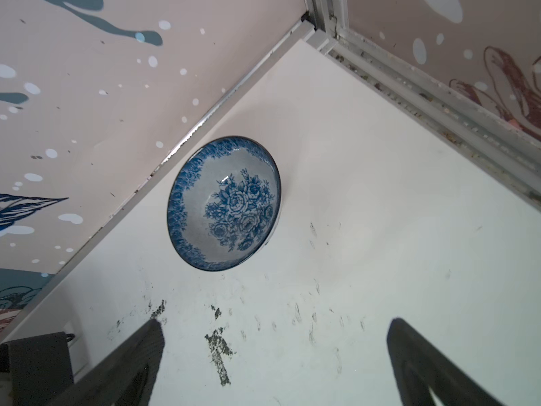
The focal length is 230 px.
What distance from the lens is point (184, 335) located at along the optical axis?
25.1 centimetres

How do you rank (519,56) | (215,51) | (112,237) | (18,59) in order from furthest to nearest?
(112,237), (215,51), (18,59), (519,56)

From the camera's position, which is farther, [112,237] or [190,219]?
[112,237]

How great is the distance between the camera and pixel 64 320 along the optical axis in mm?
325

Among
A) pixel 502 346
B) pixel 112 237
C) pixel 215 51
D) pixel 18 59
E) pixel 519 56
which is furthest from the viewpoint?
pixel 112 237

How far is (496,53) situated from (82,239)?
0.560 meters

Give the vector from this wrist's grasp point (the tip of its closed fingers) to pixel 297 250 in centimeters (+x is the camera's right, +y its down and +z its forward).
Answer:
(2.4, -0.6, 13.2)

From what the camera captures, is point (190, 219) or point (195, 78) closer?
point (190, 219)

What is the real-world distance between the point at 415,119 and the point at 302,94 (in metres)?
0.124

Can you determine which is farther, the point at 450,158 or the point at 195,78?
the point at 195,78

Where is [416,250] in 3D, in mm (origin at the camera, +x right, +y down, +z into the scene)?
(123, 37, 189)

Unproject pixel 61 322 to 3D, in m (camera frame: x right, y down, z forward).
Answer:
(-0.292, 0.155, 0.326)

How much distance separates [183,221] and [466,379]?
226 mm

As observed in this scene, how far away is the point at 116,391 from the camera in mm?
71

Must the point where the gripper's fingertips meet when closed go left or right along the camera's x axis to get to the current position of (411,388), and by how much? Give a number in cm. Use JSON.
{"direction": "right", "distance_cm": 4.8}

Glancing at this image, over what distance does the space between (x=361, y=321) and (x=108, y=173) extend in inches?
14.26

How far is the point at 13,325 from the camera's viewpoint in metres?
0.399

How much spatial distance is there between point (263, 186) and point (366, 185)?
0.102 m

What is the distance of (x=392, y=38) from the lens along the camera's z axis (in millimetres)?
275

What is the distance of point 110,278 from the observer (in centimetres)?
31.3

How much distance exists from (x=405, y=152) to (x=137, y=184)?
37.0 centimetres

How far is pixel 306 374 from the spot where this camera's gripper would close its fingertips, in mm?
138

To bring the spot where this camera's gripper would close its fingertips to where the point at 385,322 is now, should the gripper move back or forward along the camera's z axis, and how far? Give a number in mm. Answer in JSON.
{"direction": "forward", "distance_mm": 90}

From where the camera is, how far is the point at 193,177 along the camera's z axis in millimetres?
243

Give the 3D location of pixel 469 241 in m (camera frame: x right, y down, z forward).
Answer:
(0.158, 0.028, 0.178)

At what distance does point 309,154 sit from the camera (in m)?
0.249

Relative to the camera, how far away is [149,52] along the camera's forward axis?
0.259 m
